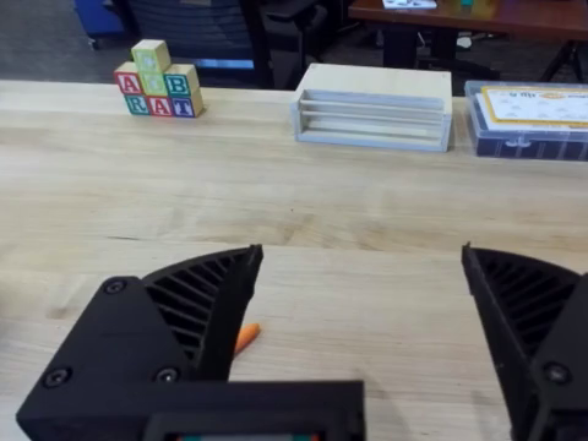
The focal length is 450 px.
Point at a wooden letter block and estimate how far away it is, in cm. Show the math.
Location: (150, 50)
Endpoints: (151, 39), (151, 71)
Size in the image = 71 − 39 = 32 px
Actual size ≈ 3.8 cm
Depth = focal length × actual size / size in the image = 450 × 3.8 / 32 = 53.4 cm
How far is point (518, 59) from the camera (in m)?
2.663
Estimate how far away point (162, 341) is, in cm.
11.8
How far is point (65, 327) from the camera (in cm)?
33.7
